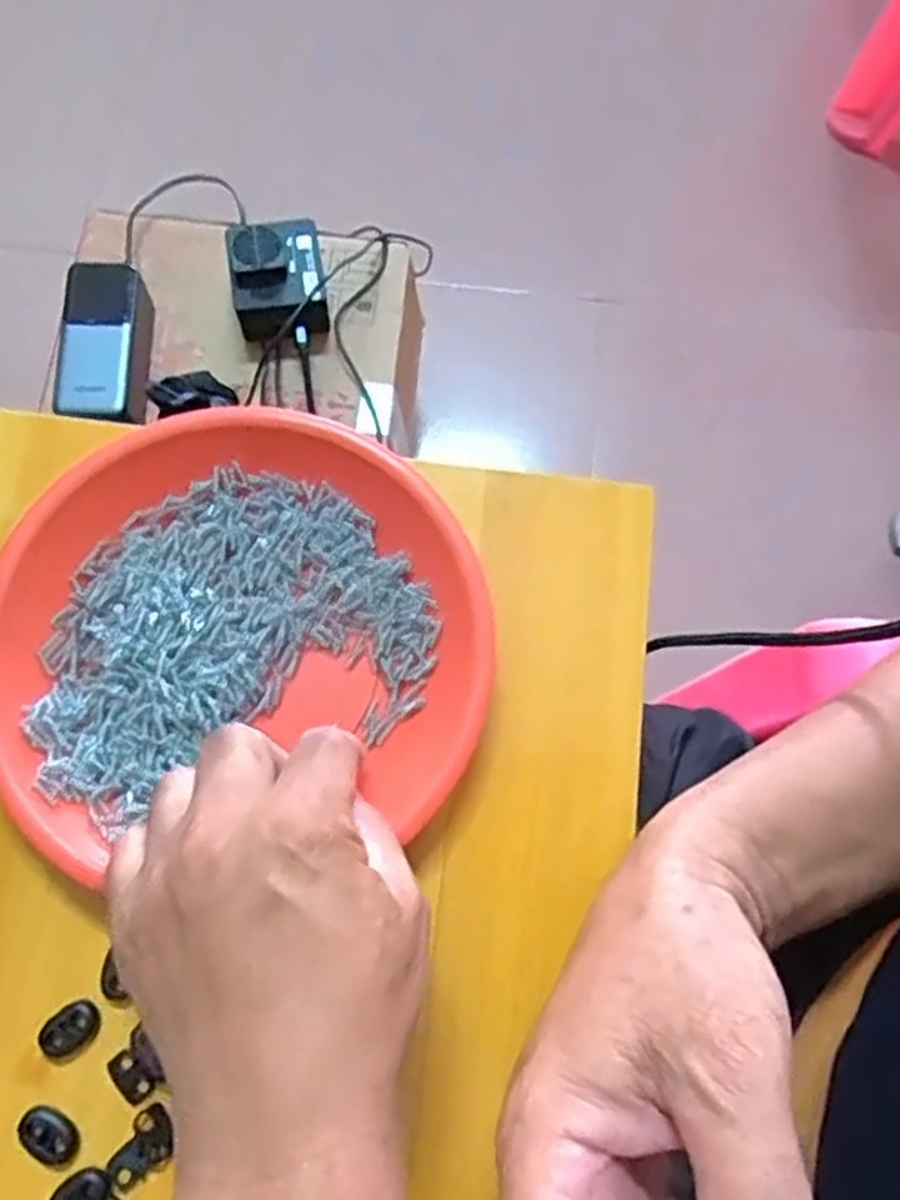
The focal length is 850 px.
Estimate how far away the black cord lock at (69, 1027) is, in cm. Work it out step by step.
Edge pixels: (42, 1053), (99, 1009)
Real size ~ 2.6 cm
Apparent size = sqrt((99 - 42)**2 + (1053 - 1009)**2) = 72 px
Depth = focal length * real size / apparent size = 850 * 2.6 / 72 = 30.7 cm
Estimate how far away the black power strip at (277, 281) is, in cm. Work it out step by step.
Edge pixels: (249, 225), (263, 344)
Real size ~ 9.5 cm
Apparent size = sqrt((263 - 249)**2 + (344 - 225)**2) = 120 px
Depth = focal length * real size / apparent size = 850 * 9.5 / 120 = 67.3 cm
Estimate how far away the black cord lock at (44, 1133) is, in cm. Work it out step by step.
Edge pixels: (23, 1116), (75, 1156)
Real size ~ 2.4 cm
Apparent size = sqrt((75 - 23)**2 + (1156 - 1116)**2) = 66 px
Depth = focal length * real size / apparent size = 850 * 2.4 / 66 = 30.9 cm
